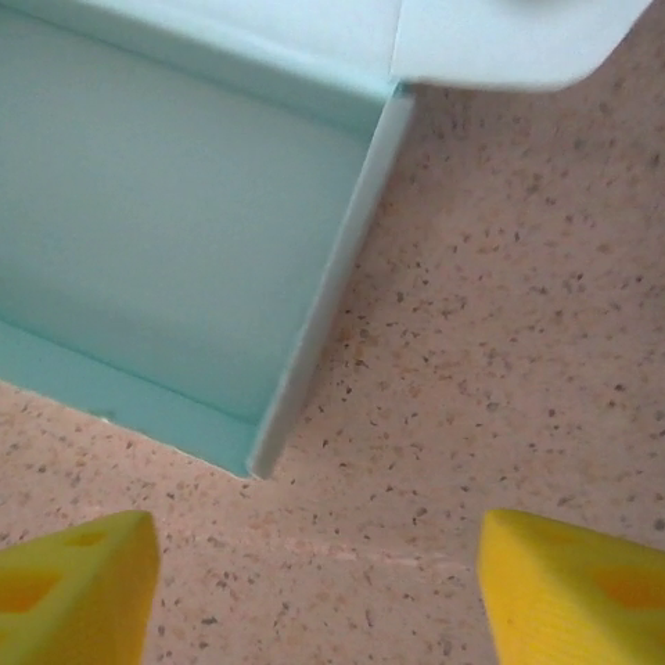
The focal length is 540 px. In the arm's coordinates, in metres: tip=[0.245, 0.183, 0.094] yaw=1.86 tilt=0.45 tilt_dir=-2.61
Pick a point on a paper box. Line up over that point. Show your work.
Paper box: at (142, 209)
Going straight down, the gripper lands at: (347, 440)
Error right in the picture ≈ -0.065 m
Error up in the picture ≈ 0.075 m
Picture right, in the arm's axes = (cos(yaw), sin(yaw)) = (cos(1.86), sin(1.86)) = (-0.285, 0.958)
Picture up, in the arm's axes = (-sin(yaw), cos(yaw)) = (-0.958, -0.285)
Move = error right × picture right + error up × picture up = -0.065 × (-0.285, 0.958) + 0.075 × (-0.958, -0.285) = (-0.053, -0.084) m
Goal = tip + move = (0.245, 0.183) + (-0.053, -0.084) = (0.192, 0.099) m
Length of the move = √((-0.053)² + (-0.084)²) = 0.099 m
Lined up before the move (within 0.02 m)? 0.099 ≥ 0.02, so no
